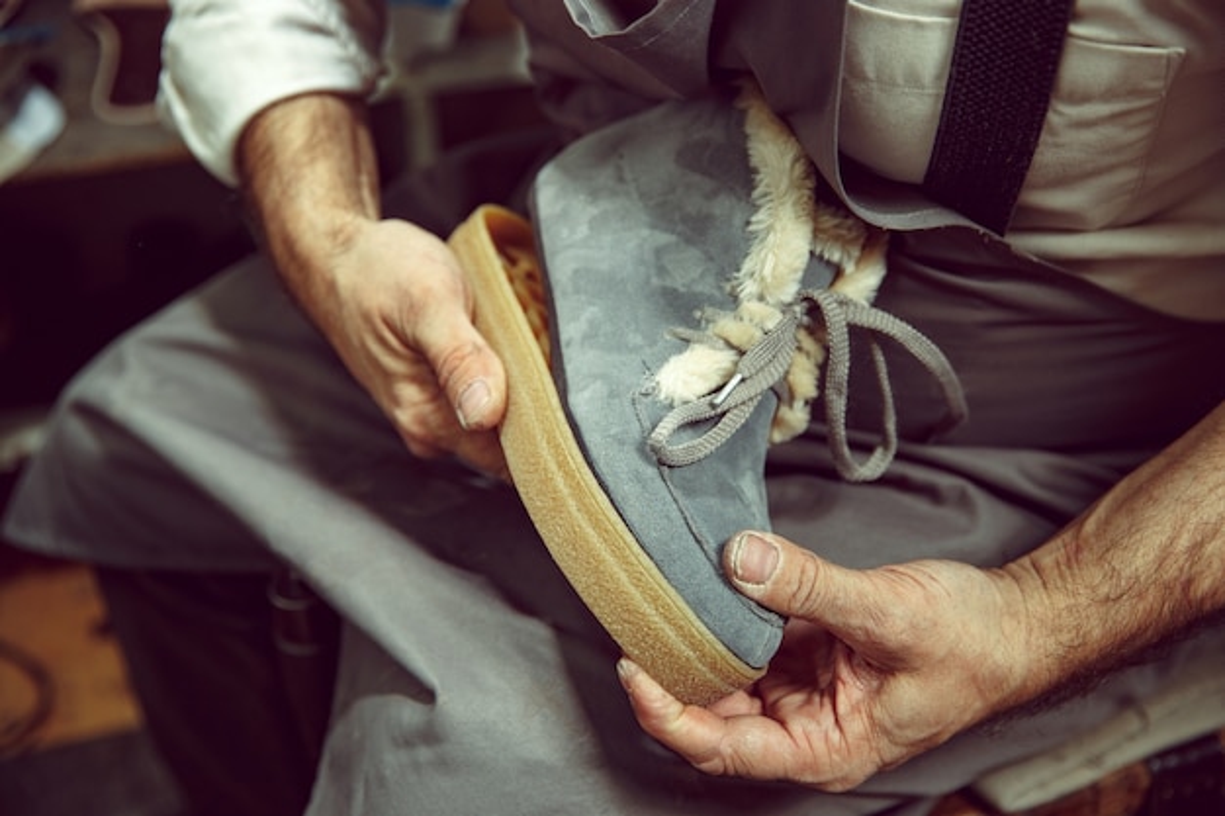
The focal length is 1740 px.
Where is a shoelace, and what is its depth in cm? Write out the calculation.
Location: (836, 384)
Endpoints: (648, 439), (942, 353)
Size in pixels = sqrt((942 - 648)^2 + (439 - 353)^2) = 306 px
True size ≈ 13.5 cm
Depth = focal length * true size / size in pixels = 1740 * 13.5 / 306 = 76.8 cm
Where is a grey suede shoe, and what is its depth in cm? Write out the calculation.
Location: (670, 366)
Endpoints: (658, 678), (687, 102)
Size in pixels = sqrt((687 - 658)^2 + (678 - 102)^2) = 577 px
True size ≈ 25.5 cm
Depth = focal length * true size / size in pixels = 1740 * 25.5 / 577 = 76.9 cm
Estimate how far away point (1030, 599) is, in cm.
77.0
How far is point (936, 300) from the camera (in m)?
0.82
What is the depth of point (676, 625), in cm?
72.1
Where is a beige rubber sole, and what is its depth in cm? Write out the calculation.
Location: (576, 484)
Endpoints: (462, 226), (681, 699)
Size in pixels = sqrt((681 - 462)^2 + (699 - 226)^2) = 521 px
True size ≈ 22.2 cm
Depth = focal length * true size / size in pixels = 1740 * 22.2 / 521 = 74.1 cm
